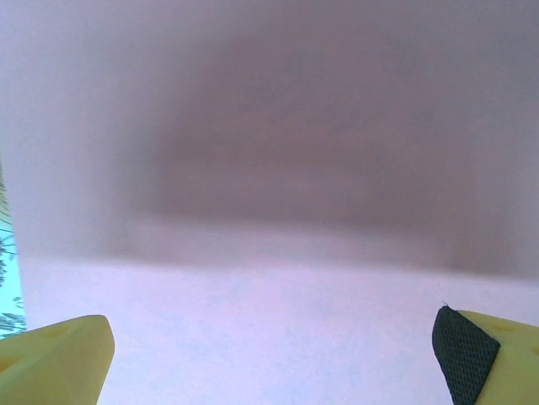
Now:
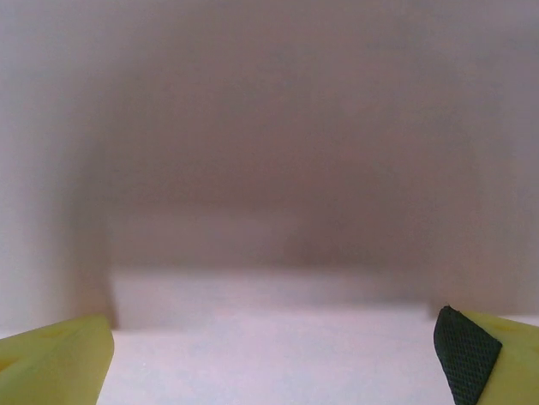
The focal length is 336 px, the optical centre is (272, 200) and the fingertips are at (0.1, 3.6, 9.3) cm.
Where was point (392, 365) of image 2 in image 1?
[382, 327]
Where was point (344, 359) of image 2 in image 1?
[339, 318]
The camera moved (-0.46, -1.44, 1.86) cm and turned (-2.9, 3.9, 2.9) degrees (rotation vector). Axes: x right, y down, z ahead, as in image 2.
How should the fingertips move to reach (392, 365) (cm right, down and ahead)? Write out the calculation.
Match in image 1: (382, 327)
Lens distortion: small
With the camera's turn undone = (382, 327) rotated by (2.9, -3.9, -2.9) degrees = (361, 301)
Disparity in y = 301 − 365 = -64 px
Pixels from centre = 301 − 200 = 101 px
Depth = (focal length × move down − pixels from centre × move ahead) ÷ disparity = (336 × (-1.44) − 101 × 1.86) ÷ (-64) = (-483.84 − 187.86) ÷ (-64) = -671.7 ÷ (-64) = 10.5 cm
Right of the camera = (x − centre x) × depth ÷ focal length = (392 − 272) × 10.5 ÷ 336 = 3.8 cm
Down from the camera = (y − centre y) × depth ÷ focal length = (365 − 200) × 10.5 ÷ 336 = 5.2 cm
Offset = (right, down, depth) − fingertips = (3.8, 5.2, 10.5) − (0.1, 3.6, 9.3) = (3.7, 1.6, 1.2) cm
Is that point where the fingertips would close? no
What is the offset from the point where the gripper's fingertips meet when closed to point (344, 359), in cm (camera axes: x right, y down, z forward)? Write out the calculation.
Match in image 1: (339, 318)
Lens distortion: small
With the camera's turn undone = (339, 318) rotated by (2.9, -3.9, -2.9) degrees = (320, 295)
Disparity in y = 295 − 359 = -64 px
Pixels from centre = 295 − 200 = 95 px
Depth = (focal length × move down − pixels from centre × move ahead) ÷ disparity = (336 × (-1.44) − 95 × 1.86) ÷ (-64) = (-483.84 − 176.7) ÷ (-64) = -660.54 ÷ (-64) = 10.3 cm
Right of the camera = (x − centre x) × depth ÷ focal length = (344 − 272) × 10.3 ÷ 336 = 2.2 cm
Down from the camera = (y − centre y) × depth ÷ focal length = (359 − 200) × 10.3 ÷ 336 = 4.9 cm
Offset = (right, down, depth) − fingertips = (2.2, 4.9, 10.3) − (0.1, 3.6, 9.3) = (2.1, 1.3, 1.0) cm
Is that point where the fingertips would close? maybe
